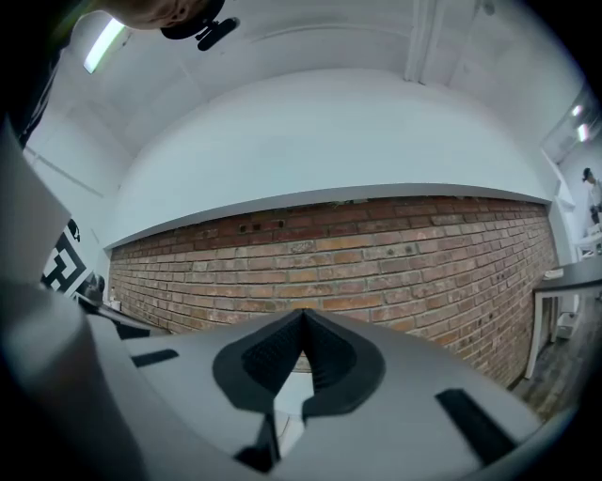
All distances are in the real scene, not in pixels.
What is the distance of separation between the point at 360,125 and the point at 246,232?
2.566 ft

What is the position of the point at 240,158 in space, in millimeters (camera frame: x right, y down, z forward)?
(-305, -399, 603)

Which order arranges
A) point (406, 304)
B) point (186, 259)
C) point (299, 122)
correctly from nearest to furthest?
point (406, 304), point (299, 122), point (186, 259)

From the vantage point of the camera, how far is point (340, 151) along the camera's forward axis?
53.1cm

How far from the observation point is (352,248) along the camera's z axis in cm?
56.1

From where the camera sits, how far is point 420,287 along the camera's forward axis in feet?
1.531

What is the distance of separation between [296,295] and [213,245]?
1.656 feet

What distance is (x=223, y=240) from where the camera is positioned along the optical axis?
0.672 metres

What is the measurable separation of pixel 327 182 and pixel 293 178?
0.133m

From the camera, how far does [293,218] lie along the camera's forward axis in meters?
0.638

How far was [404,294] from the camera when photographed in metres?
0.473

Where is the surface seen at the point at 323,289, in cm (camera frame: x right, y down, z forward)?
(7.8, 19.3, 53.3)

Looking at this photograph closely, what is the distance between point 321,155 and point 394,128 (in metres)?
0.455

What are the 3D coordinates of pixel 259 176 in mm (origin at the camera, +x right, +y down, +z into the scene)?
(-185, -271, 556)

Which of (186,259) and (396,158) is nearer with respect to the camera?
(396,158)

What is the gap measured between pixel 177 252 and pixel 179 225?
0.173m

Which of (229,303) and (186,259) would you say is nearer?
(229,303)

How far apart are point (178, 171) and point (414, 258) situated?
135.7cm

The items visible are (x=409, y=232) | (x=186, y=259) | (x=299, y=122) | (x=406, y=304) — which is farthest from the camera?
(x=186, y=259)

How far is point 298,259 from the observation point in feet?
1.910

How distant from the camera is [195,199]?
0.592 metres

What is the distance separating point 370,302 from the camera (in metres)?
0.489
